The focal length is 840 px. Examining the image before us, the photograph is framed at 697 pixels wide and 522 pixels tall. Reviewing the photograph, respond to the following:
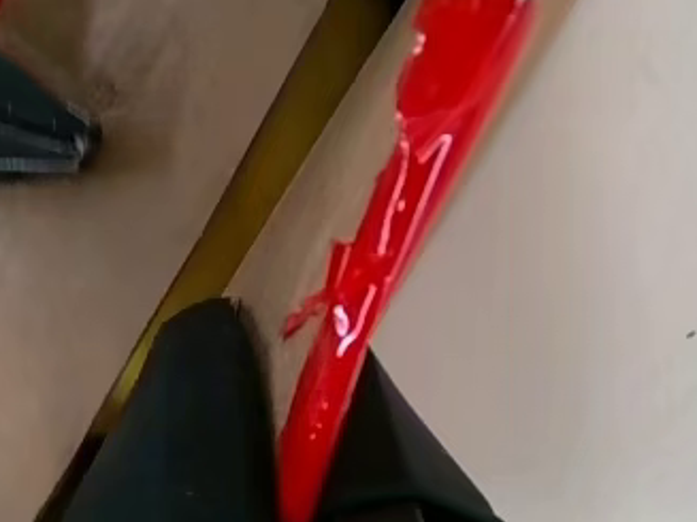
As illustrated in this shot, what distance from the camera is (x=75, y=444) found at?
119 mm

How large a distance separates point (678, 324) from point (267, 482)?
0.484 ft

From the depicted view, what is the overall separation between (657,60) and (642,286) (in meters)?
0.049

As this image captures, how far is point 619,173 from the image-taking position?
19.3cm

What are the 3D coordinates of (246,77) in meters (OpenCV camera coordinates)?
(-0.014, -0.025, 0.112)

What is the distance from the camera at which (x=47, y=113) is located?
0.116 meters

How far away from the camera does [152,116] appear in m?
0.118

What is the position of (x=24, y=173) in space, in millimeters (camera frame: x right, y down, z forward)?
(-49, -13, 122)

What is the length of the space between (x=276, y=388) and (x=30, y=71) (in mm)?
85

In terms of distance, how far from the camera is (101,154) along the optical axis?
121 mm

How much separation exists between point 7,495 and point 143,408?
0.072 m

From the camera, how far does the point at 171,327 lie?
0.077 m

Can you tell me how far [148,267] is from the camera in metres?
0.117

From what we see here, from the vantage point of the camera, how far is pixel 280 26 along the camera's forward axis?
4.34 inches

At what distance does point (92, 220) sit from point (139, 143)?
1.4 centimetres

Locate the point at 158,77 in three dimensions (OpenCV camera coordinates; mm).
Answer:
(-27, -27, 118)

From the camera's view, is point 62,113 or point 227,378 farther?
point 62,113

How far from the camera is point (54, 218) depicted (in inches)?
4.86
